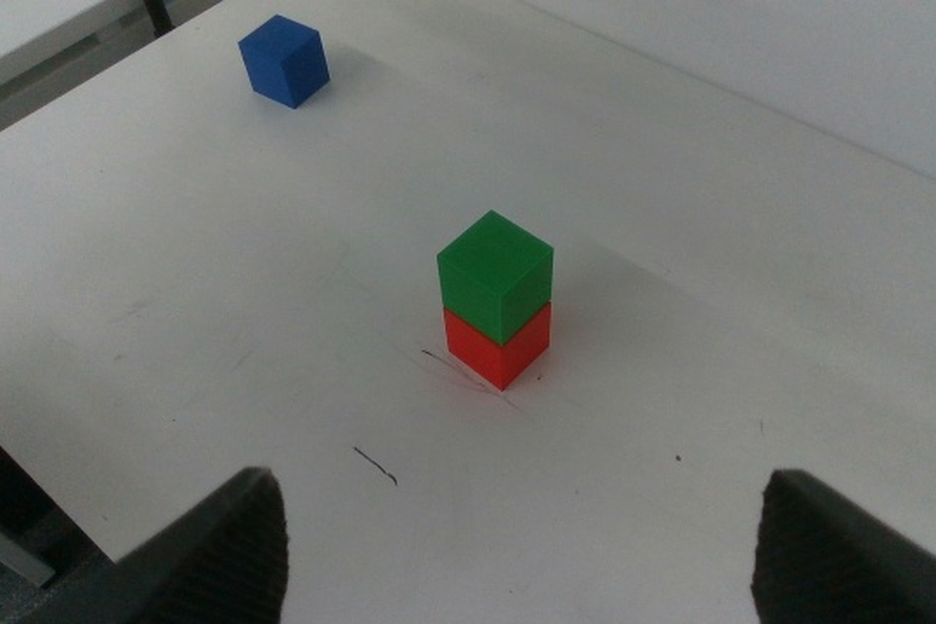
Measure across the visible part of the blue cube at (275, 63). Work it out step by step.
Actual size ≈ 7.3 cm
Edge pixels: (248, 73), (323, 48)
Size in pixels = sqrt((323 - 248)^2 + (73 - 48)^2) = 79 px
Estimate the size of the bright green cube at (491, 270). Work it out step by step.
Actual size ≈ 6.6 cm
Edge pixels: (459, 238), (534, 313)
Size in pixels = sqrt((534 - 459)^2 + (313 - 238)^2) = 106 px
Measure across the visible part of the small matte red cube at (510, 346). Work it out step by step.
Actual size ≈ 6.7 cm
Edge pixels: (449, 350), (548, 345)
Size in pixels = sqrt((548 - 449)^2 + (350 - 345)^2) = 99 px
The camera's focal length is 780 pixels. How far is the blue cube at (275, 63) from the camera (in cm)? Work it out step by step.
Depth = focal length * actual size / size in pixels = 780 * 7.3 / 79 = 72.1 cm
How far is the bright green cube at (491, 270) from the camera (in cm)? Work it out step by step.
Depth = focal length * actual size / size in pixels = 780 * 6.6 / 106 = 48.6 cm
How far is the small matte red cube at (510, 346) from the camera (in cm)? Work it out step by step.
Depth = focal length * actual size / size in pixels = 780 * 6.7 / 99 = 52.8 cm
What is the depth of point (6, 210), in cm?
65.7
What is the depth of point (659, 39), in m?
0.723
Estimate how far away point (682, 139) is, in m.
0.671
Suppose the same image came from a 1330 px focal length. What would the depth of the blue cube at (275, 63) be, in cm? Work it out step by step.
Depth = focal length * actual size / size in pixels = 1330 * 7.3 / 79 = 122.9 cm
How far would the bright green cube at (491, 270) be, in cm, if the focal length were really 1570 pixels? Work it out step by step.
Depth = focal length * actual size / size in pixels = 1570 * 6.6 / 106 = 97.8 cm
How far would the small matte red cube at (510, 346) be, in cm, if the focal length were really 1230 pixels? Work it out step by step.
Depth = focal length * actual size / size in pixels = 1230 * 6.7 / 99 = 83.2 cm
